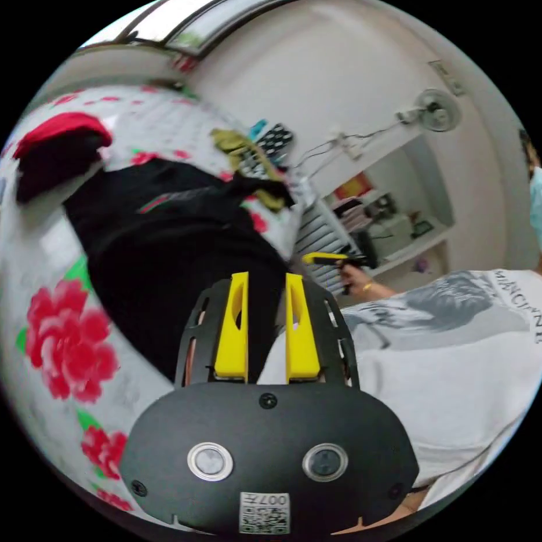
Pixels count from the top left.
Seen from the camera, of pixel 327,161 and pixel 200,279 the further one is pixel 327,161.
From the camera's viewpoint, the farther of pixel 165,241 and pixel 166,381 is pixel 165,241.
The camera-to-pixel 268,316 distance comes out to 0.49 m.
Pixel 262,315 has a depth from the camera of 0.48 m.
